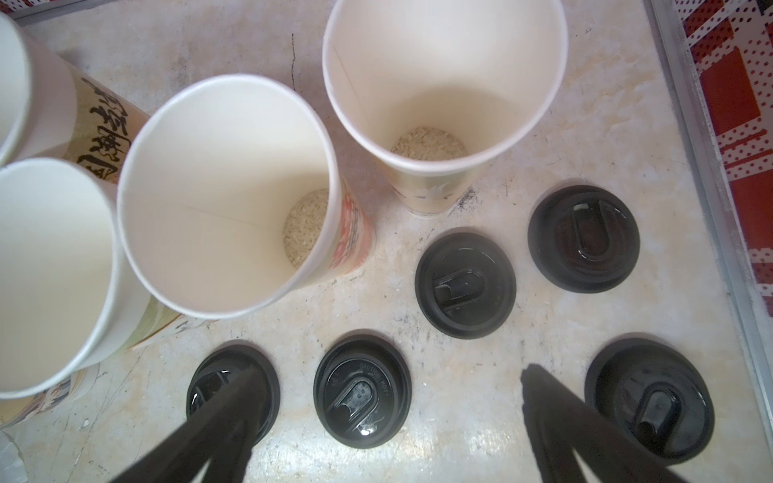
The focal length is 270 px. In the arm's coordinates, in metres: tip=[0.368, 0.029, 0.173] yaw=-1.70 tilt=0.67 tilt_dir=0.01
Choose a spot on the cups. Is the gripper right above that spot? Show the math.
Cups: at (226, 196)
Going straight down, the gripper lands at: (408, 331)
Error right in the picture ≈ -0.100 m
Error up in the picture ≈ 0.082 m
Picture right, in the arm's axes = (cos(yaw), sin(yaw)) = (cos(-1.70), sin(-1.70)) = (-0.129, -0.992)
Picture up, in the arm's axes = (-sin(yaw), cos(yaw)) = (0.992, -0.129)
Move = error right × picture right + error up × picture up = -0.100 × (-0.129, -0.992) + 0.082 × (0.992, -0.129) = (0.094, 0.089) m
Goal = tip + move = (0.368, 0.029) + (0.094, 0.089) = (0.462, 0.118) m
Distance to move = √(0.094² + 0.089²) = 0.129 m
Lined up (within 0.02 m)? 0.129 ≥ 0.02, so no
